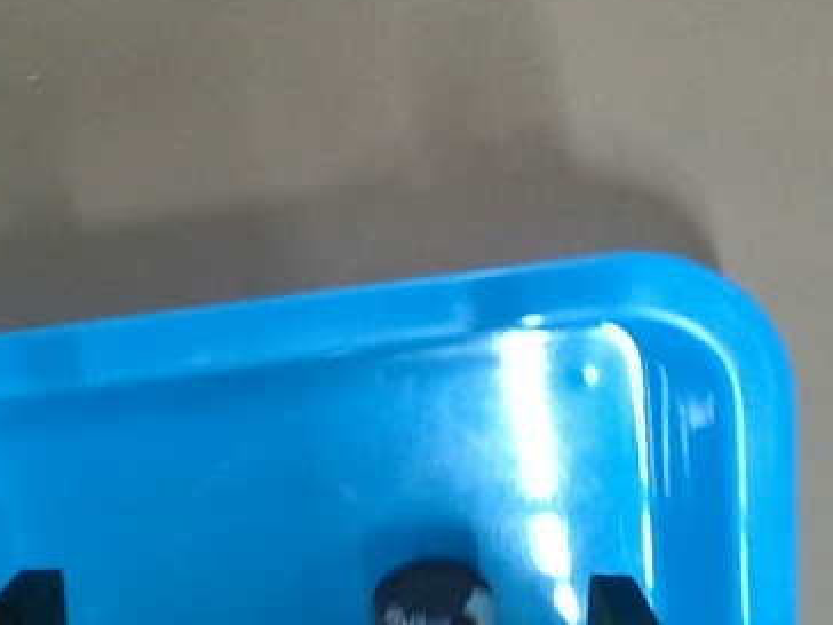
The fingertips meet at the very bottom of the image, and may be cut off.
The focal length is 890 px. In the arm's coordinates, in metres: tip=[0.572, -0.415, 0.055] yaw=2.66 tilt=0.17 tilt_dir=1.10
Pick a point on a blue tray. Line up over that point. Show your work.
Blue tray: pixel (225, 470)
Going straight down, the gripper lands at: (340, 471)
Error right in the image: about -0.029 m
Error up in the image: about 0.002 m
Image right, in the arm's axes = (cos(yaw), sin(yaw)) = (cos(2.66), sin(2.66)) = (-0.886, 0.463)
Image up, in the arm's axes = (-sin(yaw), cos(yaw)) = (-0.463, -0.886)
Move = error right * image right + error up * image up = -0.029 * (-0.886, 0.463) + 0.002 * (-0.463, -0.886) = (0.025, -0.015) m
New position = tip + move = (0.572, -0.415) + (0.025, -0.015) = (0.597, -0.430) m
Length of the move = sqrt(0.025^2 + (-0.015)^2) = 0.029 m
Lined up to begin with (within 0.02 m)? 0.029 >= 0.02, so no
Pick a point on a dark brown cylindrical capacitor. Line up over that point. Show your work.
Dark brown cylindrical capacitor: pixel (433, 607)
Going straight down, the gripper lands at: (340, 471)
Error right in the image: about 0.021 m
Error up in the image: about -0.026 m
Image right, in the arm's axes = (cos(yaw), sin(yaw)) = (cos(2.66), sin(2.66)) = (-0.886, 0.463)
Image up, in the arm's axes = (-sin(yaw), cos(yaw)) = (-0.463, -0.886)
Move = error right * image right + error up * image up = 0.021 * (-0.886, 0.463) + (-0.026) * (-0.463, -0.886) = (-0.007, 0.033) m
New position = tip + move = (0.572, -0.415) + (-0.007, 0.033) = (0.565, -0.382) m
Length of the move = sqrt((-0.007)^2 + 0.033^2) = 0.034 m
Lined up to begin with (within 0.02 m)? 0.034 >= 0.02, so no
